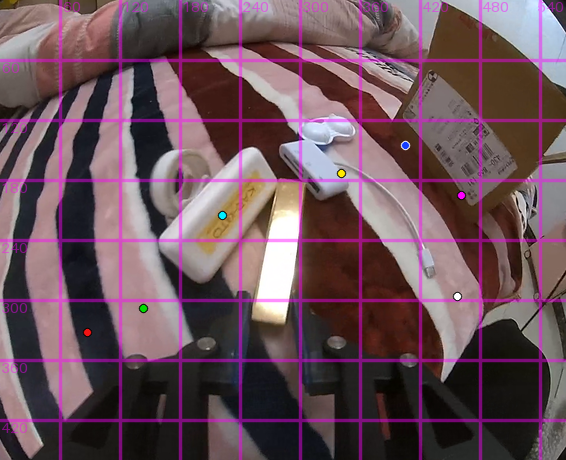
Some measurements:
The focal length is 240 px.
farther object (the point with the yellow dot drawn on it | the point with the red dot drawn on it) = the point with the yellow dot drawn on it
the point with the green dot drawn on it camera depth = 10.8 cm
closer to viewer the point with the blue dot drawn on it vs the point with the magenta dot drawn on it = the point with the magenta dot drawn on it
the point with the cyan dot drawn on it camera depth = 12.4 cm
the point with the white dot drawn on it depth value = 15.1 cm
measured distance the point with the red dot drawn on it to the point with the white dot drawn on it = 25.9 cm
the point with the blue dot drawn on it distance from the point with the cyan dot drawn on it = 22.5 cm
